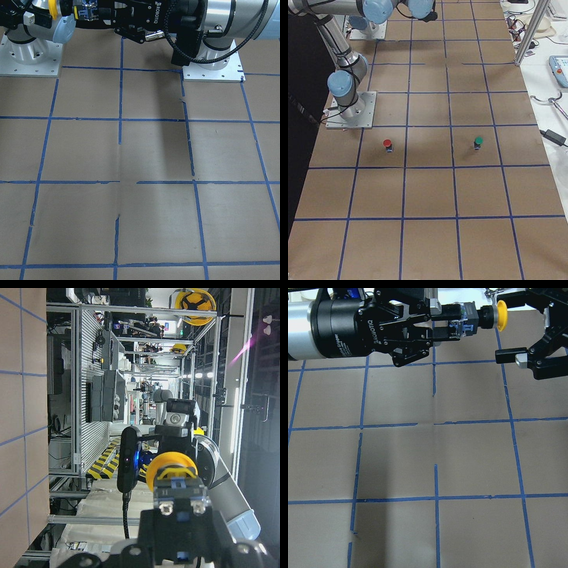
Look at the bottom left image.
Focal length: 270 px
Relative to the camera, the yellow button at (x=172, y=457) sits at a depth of 0.2 metres.
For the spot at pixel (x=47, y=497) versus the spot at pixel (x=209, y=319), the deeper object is the spot at pixel (x=209, y=319).
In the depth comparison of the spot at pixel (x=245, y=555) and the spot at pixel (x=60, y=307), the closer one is the spot at pixel (x=245, y=555).
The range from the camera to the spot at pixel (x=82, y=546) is 2.3 metres.
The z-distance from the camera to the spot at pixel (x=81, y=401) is 1.9 metres.
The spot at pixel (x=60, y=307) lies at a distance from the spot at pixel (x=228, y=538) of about 2.0 metres.
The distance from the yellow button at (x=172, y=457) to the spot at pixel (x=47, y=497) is 1.3 metres.
